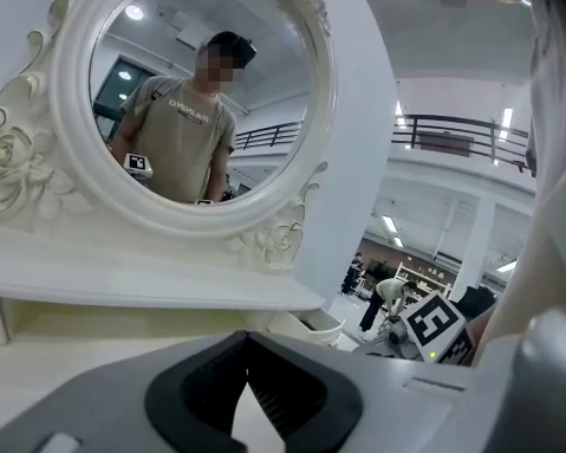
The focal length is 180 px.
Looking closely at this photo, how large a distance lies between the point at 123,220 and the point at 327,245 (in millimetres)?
621

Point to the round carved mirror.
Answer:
[202, 88]

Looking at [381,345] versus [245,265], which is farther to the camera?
[245,265]

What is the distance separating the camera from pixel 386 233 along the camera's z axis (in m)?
4.549

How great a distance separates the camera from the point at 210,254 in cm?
31.6

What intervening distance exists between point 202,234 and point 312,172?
0.305 meters

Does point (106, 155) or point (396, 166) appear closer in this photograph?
point (106, 155)

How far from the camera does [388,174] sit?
2824 mm

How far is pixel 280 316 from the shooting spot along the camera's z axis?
325mm

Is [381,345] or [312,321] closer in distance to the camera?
[381,345]

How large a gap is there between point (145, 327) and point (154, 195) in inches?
7.94

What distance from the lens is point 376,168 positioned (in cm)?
85.7

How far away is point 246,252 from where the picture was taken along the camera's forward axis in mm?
378

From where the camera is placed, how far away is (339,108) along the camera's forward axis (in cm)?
49.1

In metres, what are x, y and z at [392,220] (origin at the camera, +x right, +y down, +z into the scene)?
(2.763, -0.186, 4.292)

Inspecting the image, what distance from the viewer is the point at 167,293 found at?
17.1cm

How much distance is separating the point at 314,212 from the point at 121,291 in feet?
1.602

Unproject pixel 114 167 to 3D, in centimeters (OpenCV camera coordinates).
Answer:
(-21.4, -8.5, 16.6)
